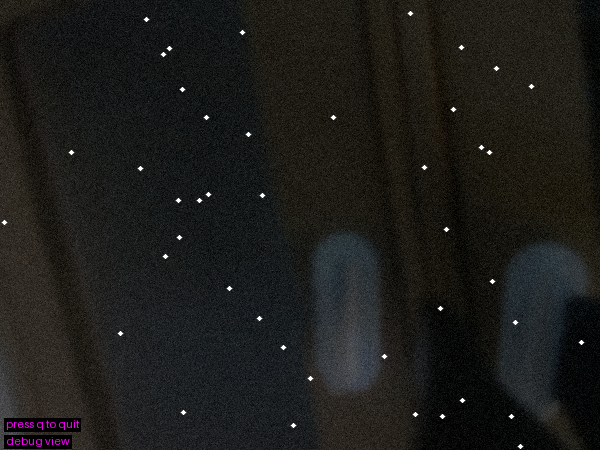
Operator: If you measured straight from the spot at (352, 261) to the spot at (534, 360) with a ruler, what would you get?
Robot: Roughly 41 mm.
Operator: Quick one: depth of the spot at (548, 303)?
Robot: Around 111 mm.
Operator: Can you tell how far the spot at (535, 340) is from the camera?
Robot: Maybe 112 mm.
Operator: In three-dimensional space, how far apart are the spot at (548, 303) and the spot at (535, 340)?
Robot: They're about 8 mm apart.
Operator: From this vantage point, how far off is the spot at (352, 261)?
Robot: Roughly 121 mm from the viewpoint.
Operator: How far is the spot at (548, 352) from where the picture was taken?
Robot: Maybe 112 mm.
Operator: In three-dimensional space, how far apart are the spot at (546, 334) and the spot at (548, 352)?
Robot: Best guess: 4 mm.
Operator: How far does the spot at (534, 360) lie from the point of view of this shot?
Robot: Around 113 mm.
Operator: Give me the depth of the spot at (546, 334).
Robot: The spot at (546, 334) sits about 112 mm away.
